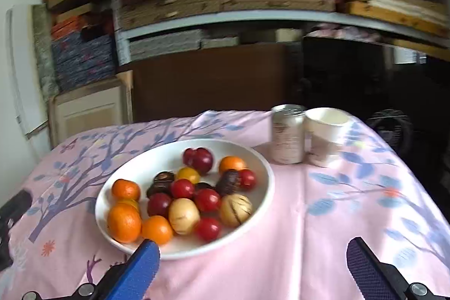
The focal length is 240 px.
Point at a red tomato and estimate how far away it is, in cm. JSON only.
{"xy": [209, 227], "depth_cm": 24.6}
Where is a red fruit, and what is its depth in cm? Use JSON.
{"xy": [206, 199], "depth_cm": 26.3}
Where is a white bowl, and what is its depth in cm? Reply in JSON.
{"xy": [141, 170], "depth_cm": 36.9}
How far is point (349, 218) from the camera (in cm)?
27.9
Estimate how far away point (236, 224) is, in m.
0.26
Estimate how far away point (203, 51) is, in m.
0.99
